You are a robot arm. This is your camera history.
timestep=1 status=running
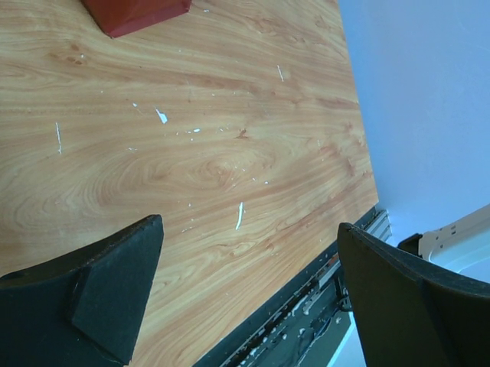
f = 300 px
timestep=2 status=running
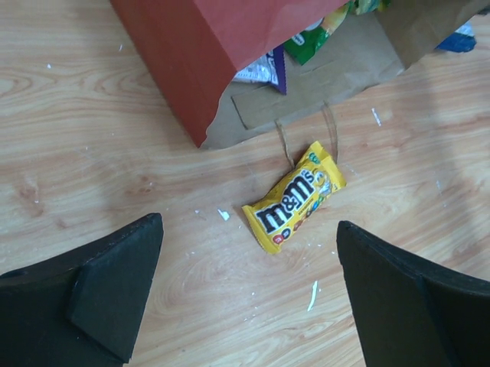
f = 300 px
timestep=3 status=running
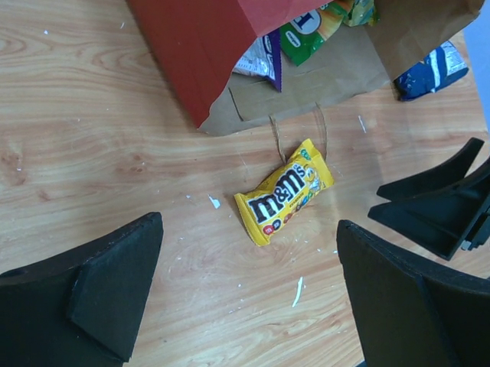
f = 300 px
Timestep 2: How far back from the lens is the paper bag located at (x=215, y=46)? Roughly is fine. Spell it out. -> Six inches.
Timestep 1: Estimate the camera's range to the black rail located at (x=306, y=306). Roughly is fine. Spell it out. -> Seventeen inches.
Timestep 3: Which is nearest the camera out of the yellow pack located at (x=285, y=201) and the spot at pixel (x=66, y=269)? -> The spot at pixel (x=66, y=269).
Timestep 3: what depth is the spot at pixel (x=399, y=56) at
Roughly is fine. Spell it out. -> Fifteen inches.
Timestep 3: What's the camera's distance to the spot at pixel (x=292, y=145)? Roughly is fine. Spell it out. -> Fourteen inches.
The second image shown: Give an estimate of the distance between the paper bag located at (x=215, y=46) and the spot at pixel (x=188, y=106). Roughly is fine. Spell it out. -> Three inches.
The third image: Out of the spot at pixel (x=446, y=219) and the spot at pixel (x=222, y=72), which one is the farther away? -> The spot at pixel (x=446, y=219).
